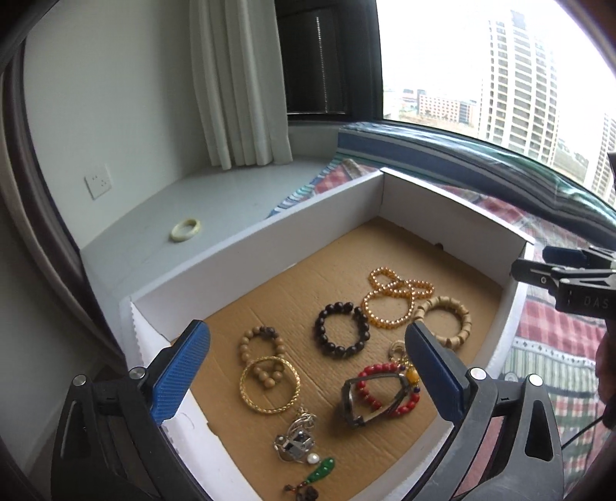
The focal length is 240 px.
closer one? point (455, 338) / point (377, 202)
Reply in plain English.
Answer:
The closer one is point (455, 338).
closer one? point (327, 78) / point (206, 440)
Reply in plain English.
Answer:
The closer one is point (206, 440).
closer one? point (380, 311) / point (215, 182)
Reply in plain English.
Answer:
The closer one is point (380, 311).
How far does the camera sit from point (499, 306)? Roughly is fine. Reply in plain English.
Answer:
The depth is 11 inches.
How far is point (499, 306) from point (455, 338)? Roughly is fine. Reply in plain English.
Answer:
5 inches or so.
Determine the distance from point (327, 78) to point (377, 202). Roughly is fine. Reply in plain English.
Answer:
It's about 24 inches.
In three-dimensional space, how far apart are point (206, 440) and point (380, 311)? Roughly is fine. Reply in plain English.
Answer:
About 10 inches.
